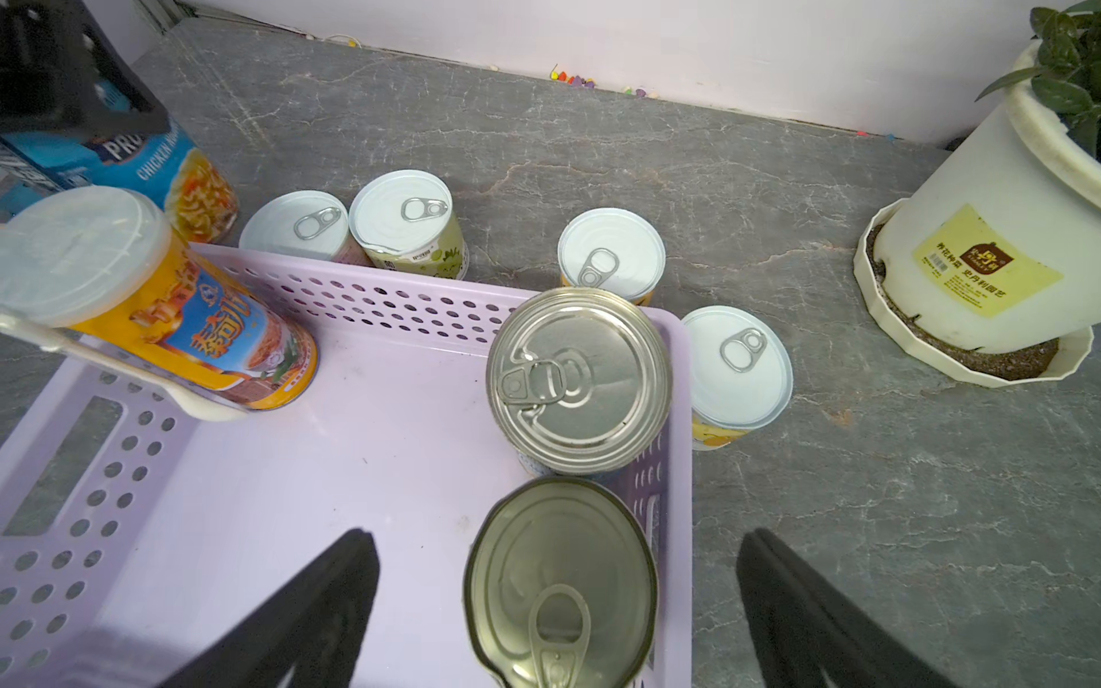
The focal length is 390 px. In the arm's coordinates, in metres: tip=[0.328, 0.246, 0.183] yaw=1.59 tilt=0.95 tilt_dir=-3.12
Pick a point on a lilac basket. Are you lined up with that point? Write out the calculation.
Lilac basket: at (309, 476)
Spot straight below the gripper: (555, 553)
Offset right in the picture ~ -0.166 m
Offset up in the picture ~ 0.041 m
Picture right, in the arm's axes = (cos(yaw), sin(yaw)) = (cos(1.59), sin(1.59)) = (-0.019, 1.000)
Picture up, in the arm's axes = (-sin(yaw), cos(yaw)) = (-1.000, -0.019)
Move = offset right * picture right + offset up * picture up = -0.166 * (-0.019, 1.000) + 0.041 * (-1.000, -0.019) = (-0.038, -0.167) m
New position = tip + move = (0.328, 0.246) + (-0.038, -0.167) = (0.290, 0.079) m
Distance to move = sqrt((-0.038)**2 + (-0.167)**2) = 0.171 m
Lined up (within 0.02 m)? 0.171 >= 0.02, so no
